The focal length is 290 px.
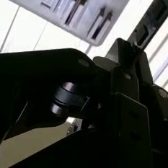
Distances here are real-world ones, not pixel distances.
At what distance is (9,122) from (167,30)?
1.022 ft

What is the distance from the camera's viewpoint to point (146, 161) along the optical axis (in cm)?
7.3

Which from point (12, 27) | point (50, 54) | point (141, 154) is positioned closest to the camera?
point (141, 154)

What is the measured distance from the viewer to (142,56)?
0.144m

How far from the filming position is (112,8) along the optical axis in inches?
13.37

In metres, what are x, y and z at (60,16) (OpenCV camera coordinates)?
(-0.029, -0.082, 0.349)

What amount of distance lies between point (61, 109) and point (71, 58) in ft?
0.063

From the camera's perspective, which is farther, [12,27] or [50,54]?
[12,27]

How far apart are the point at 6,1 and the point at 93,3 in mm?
110

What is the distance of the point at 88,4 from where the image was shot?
340 mm

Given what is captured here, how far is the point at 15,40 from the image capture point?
38.8 centimetres

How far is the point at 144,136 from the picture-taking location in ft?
0.267

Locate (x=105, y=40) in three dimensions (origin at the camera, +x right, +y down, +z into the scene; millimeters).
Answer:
(28, -56, 369)

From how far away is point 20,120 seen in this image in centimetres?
9.6

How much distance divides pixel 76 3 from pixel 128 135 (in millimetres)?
272

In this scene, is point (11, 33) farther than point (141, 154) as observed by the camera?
Yes

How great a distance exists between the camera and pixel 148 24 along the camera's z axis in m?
0.145

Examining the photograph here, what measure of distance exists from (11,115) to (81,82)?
3.2 centimetres

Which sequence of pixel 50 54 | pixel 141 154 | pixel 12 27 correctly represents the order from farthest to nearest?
1. pixel 12 27
2. pixel 50 54
3. pixel 141 154

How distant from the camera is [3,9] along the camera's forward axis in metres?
0.366

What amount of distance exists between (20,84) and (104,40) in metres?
0.290

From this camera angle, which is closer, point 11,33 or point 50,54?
point 50,54

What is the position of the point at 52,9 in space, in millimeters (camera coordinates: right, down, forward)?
(-37, -89, 341)
